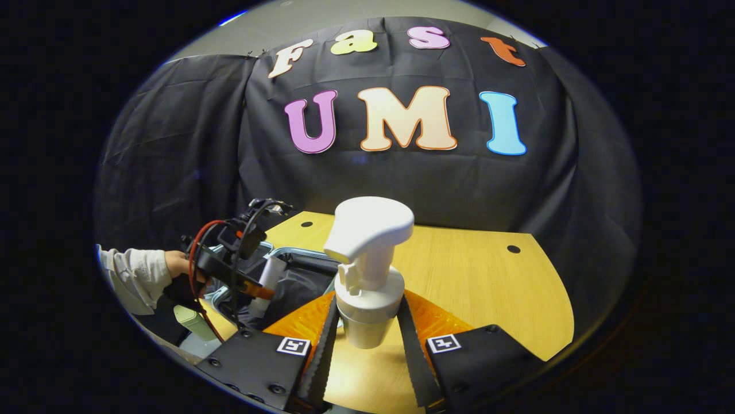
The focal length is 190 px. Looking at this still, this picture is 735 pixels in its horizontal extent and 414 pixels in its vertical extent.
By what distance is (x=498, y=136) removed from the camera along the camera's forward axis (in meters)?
0.522

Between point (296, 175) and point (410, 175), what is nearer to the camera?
point (410, 175)

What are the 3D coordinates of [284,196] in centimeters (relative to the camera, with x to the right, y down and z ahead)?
(-44.6, -9.1, 91.8)

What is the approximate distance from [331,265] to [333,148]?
55.3 centimetres

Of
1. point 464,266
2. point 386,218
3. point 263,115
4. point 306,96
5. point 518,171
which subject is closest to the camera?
point 386,218

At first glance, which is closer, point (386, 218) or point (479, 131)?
point (386, 218)

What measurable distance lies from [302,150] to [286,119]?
0.223 meters

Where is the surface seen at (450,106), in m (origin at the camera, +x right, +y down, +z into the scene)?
(0.323, -0.466, 0.552)

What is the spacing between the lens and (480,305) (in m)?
0.325

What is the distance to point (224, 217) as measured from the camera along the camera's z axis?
81.9 cm

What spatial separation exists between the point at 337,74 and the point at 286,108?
0.315 metres

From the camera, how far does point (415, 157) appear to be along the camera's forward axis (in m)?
0.662

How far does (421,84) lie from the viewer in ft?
1.796

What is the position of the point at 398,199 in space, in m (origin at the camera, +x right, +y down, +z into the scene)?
(0.126, -0.056, 0.745)

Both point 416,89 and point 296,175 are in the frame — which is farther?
point 296,175

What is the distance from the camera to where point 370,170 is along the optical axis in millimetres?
732

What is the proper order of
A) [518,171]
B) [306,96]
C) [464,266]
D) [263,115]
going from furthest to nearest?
1. [263,115]
2. [306,96]
3. [518,171]
4. [464,266]

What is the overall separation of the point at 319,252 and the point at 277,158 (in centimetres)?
66.7

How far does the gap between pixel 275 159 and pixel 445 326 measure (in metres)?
0.999

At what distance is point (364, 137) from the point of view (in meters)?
0.687

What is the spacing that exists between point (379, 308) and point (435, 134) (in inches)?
27.45

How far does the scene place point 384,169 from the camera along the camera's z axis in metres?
0.715

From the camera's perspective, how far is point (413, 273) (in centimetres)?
47.4
